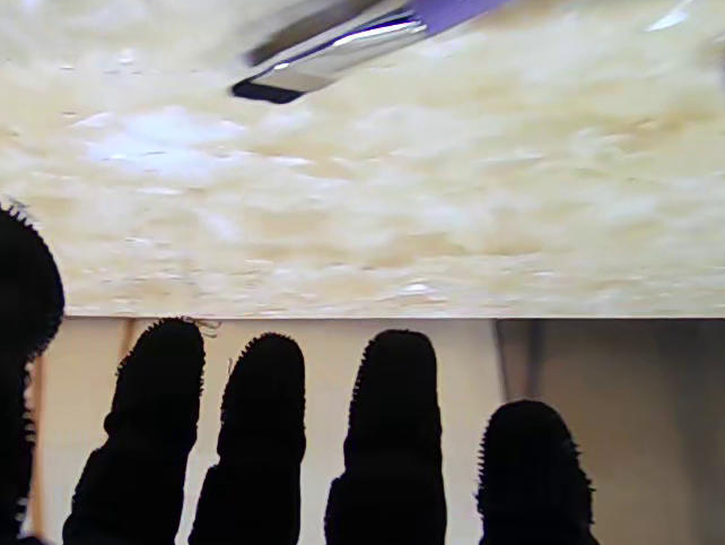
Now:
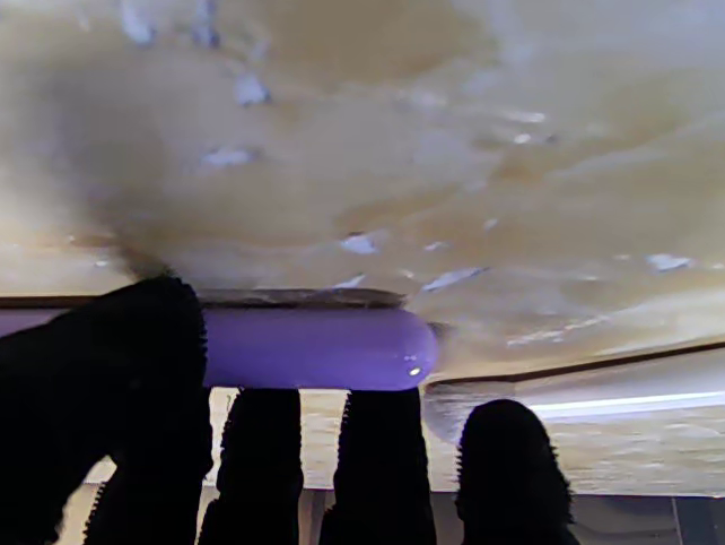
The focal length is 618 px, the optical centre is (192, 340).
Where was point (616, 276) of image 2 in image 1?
out of view
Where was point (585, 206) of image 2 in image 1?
out of view
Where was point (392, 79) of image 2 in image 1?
out of view
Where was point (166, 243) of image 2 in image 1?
out of view
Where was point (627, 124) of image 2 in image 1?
out of view
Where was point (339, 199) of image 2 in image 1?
out of view
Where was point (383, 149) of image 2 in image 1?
out of view
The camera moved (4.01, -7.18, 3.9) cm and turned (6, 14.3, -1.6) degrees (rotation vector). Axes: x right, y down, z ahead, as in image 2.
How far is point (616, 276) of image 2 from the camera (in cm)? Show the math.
Same point in image 1: out of view, so can't triangulate
Depth ≈ 10.1 cm
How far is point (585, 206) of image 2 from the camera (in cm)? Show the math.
Same point in image 1: out of view, so can't triangulate
Depth ≈ 8.1 cm
